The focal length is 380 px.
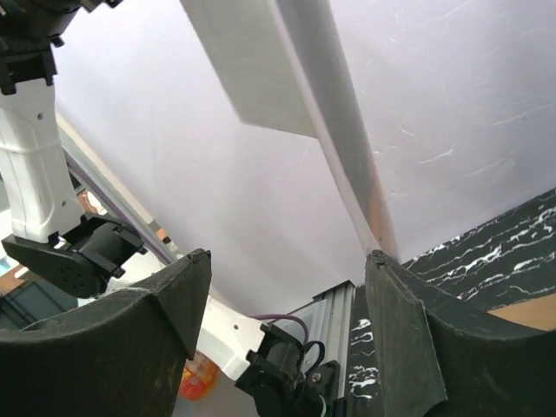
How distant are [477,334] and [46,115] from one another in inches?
18.15

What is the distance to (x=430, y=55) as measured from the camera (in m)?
0.570

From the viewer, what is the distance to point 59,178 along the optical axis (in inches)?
17.48

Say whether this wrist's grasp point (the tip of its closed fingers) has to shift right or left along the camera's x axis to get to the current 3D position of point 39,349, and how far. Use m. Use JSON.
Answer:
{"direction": "left", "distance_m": 0.036}

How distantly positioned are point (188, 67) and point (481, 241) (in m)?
0.580

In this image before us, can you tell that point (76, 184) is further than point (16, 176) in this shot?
Yes

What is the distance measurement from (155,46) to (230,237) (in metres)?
0.379

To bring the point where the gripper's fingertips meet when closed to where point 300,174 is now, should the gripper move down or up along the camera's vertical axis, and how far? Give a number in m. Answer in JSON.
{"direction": "up", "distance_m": 0.082}

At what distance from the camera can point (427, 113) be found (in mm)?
604

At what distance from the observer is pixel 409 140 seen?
0.627 metres

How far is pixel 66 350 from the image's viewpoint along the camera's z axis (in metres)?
0.060

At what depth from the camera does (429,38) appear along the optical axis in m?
0.562

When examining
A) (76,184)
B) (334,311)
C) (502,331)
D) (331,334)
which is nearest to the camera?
(502,331)

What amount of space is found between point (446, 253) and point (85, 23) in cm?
74.6

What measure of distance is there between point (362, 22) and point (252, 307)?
61.2 centimetres

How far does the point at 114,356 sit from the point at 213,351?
41.4 cm

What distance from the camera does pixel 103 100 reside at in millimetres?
730

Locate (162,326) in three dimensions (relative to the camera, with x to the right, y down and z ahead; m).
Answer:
(-0.030, 0.031, 0.100)

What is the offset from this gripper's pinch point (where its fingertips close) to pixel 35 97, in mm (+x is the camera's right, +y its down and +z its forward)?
(-246, -130, 245)

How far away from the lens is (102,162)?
2.583 feet

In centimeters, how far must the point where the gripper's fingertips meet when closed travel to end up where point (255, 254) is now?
64.9

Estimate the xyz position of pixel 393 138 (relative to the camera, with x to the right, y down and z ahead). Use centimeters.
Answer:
(19.9, -11.9, 63.2)

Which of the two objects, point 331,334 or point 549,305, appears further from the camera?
point 331,334

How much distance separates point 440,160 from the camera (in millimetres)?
627

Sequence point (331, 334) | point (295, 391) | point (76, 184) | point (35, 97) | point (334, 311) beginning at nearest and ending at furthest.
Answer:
point (35, 97) < point (295, 391) < point (331, 334) < point (334, 311) < point (76, 184)

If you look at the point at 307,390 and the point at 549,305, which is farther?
the point at 307,390

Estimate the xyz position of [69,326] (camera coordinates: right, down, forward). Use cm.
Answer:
(-3.9, 2.2, 7.4)
